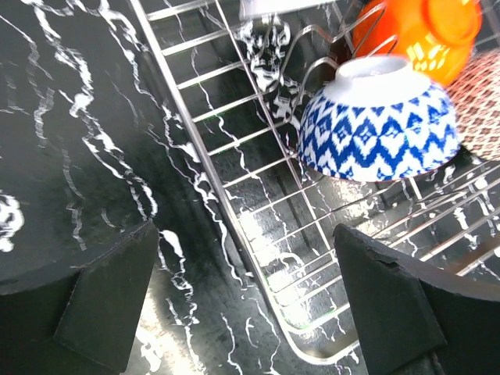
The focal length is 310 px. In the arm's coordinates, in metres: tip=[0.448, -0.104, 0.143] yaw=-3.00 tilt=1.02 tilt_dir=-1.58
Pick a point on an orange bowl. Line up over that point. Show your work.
Orange bowl: at (436, 31)
Going straight down, the gripper lands at: (214, 229)
Error right in the picture ≈ 0.166 m
Error up in the picture ≈ 0.162 m
Picture right, in the arm's axes = (cos(yaw), sin(yaw)) = (cos(-3.00), sin(-3.00)) = (-0.990, -0.141)
Picture up, in the arm's axes = (-sin(yaw), cos(yaw)) = (0.141, -0.990)
Move = error right × picture right + error up × picture up = 0.166 × (-0.990, -0.141) + 0.162 × (0.141, -0.990) = (-0.141, -0.184) m
Goal = tip + move = (0.448, -0.104) + (-0.141, -0.184) = (0.307, -0.288) m
Length of the move = √((-0.141)² + (-0.184)²) = 0.232 m
Lined up before moving (within 0.02 m)? 0.232 ≥ 0.02, so no
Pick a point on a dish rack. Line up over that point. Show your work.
Dish rack: at (292, 263)
Going straight down, the gripper lands at: (214, 229)
Error right in the picture ≈ 0.074 m
Error up in the picture ≈ -0.031 m
Picture right, in the arm's axes = (cos(yaw), sin(yaw)) = (cos(-3.00), sin(-3.00)) = (-0.990, -0.141)
Picture up, in the arm's axes = (-sin(yaw), cos(yaw)) = (0.141, -0.990)
Move = error right × picture right + error up × picture up = 0.074 × (-0.990, -0.141) + (-0.031) × (0.141, -0.990) = (-0.078, 0.020) m
Goal = tip + move = (0.448, -0.104) + (-0.078, 0.020) = (0.370, -0.084) m
Length of the move = √((-0.078)² + 0.020²) = 0.081 m
Lined up before moving (within 0.02 m)? 0.081 ≥ 0.02, so no
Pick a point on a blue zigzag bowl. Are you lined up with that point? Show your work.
Blue zigzag bowl: at (380, 123)
Going straight down, the gripper lands at: (214, 229)
Error right in the picture ≈ 0.086 m
Error up in the picture ≈ 0.066 m
Picture right, in the arm's axes = (cos(yaw), sin(yaw)) = (cos(-3.00), sin(-3.00)) = (-0.990, -0.141)
Picture up, in the arm's axes = (-sin(yaw), cos(yaw)) = (0.141, -0.990)
Move = error right × picture right + error up × picture up = 0.086 × (-0.990, -0.141) + 0.066 × (0.141, -0.990) = (-0.076, -0.077) m
Goal = tip + move = (0.448, -0.104) + (-0.076, -0.077) = (0.372, -0.181) m
Length of the move = √((-0.076)² + (-0.077)²) = 0.108 m
Lined up (within 0.02 m)? 0.108 ≥ 0.02, so no
